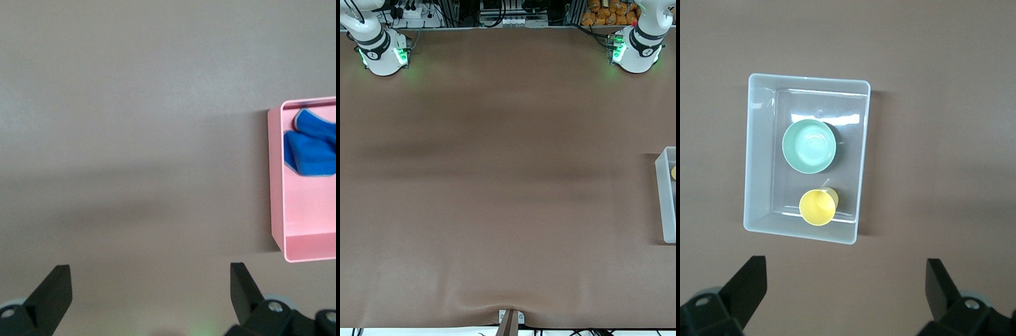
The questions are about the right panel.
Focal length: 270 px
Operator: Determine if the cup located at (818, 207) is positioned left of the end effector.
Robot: Yes.
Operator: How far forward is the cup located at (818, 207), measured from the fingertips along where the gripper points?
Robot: That'd be 413 millimetres.
